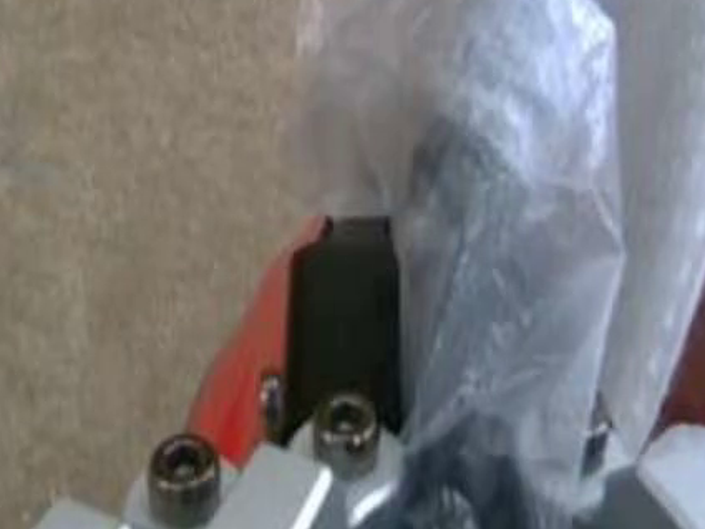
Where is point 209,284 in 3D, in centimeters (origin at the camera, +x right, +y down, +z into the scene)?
(-9.5, 0.9, 53.8)

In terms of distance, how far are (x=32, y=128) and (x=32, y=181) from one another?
0.115ft

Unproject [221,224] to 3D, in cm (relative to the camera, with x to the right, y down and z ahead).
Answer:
(-9.1, -2.1, 56.1)

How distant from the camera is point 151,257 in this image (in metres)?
0.54

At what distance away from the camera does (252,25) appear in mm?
650

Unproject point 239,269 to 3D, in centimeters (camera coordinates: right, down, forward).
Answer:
(-7.7, 0.2, 54.8)

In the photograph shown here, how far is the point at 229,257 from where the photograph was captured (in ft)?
1.81

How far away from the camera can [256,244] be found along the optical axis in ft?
1.84

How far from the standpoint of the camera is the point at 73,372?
488 mm

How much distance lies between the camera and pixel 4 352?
0.48 metres

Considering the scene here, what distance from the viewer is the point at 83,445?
471 millimetres

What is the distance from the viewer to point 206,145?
588 millimetres

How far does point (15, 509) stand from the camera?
446 millimetres

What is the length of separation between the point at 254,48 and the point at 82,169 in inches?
6.36
